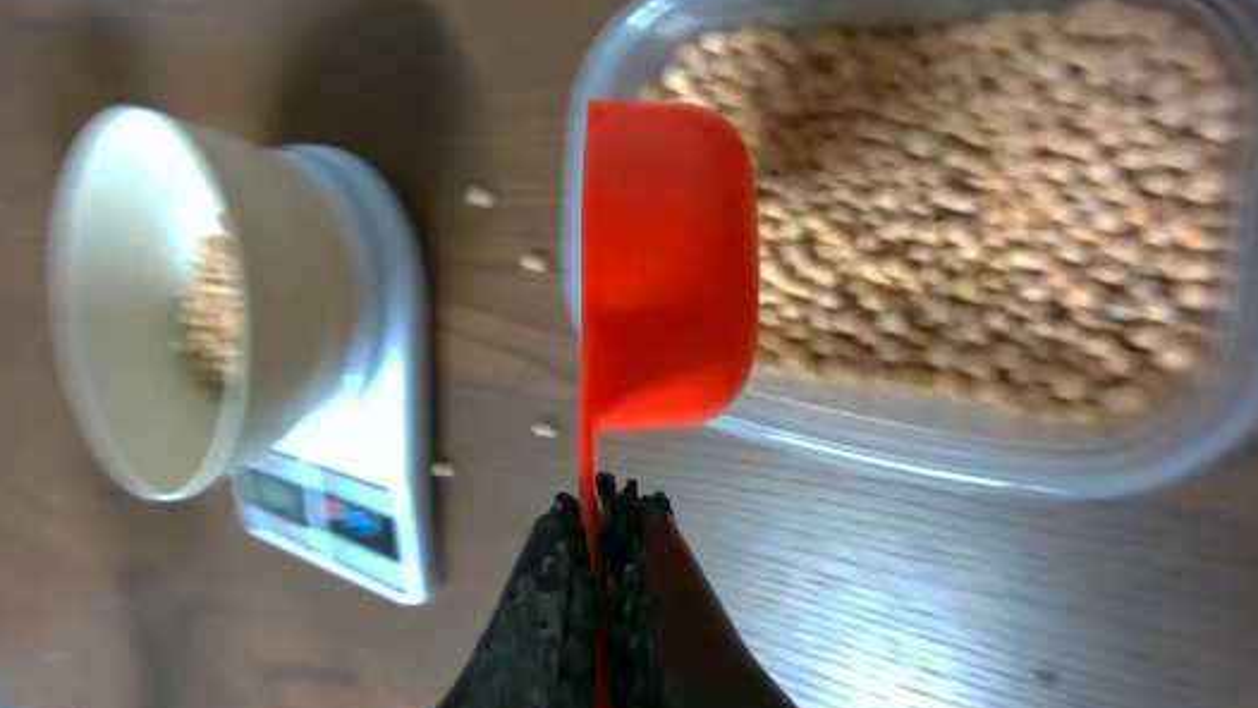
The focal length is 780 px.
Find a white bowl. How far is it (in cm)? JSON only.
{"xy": [166, 175], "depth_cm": 37.4}
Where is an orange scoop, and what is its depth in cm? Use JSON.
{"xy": [670, 223], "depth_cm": 11.9}
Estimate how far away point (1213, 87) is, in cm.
15.2
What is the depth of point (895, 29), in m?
0.191
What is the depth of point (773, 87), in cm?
20.6
